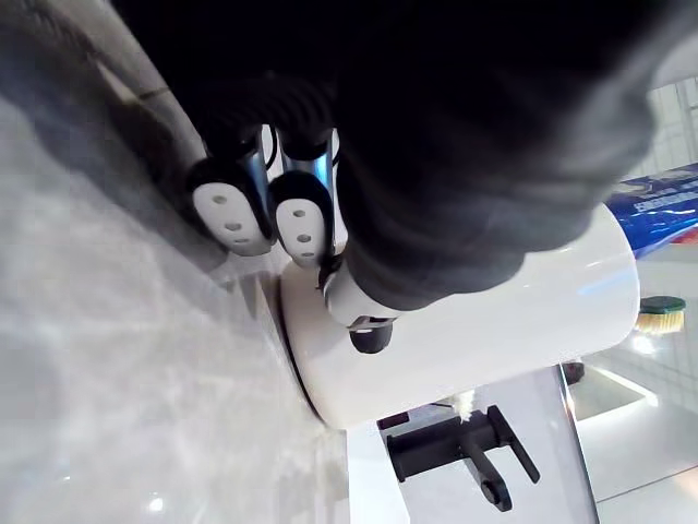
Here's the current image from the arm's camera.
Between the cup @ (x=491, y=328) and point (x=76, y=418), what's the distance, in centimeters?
Approximately 11.4 cm.
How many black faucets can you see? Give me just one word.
One
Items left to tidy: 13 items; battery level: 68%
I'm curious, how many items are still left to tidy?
13 items
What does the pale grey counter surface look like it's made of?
It looks like polished stone or a stone-like material.
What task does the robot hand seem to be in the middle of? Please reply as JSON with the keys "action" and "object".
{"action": "grasping or handling", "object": "white cylindrical container"}
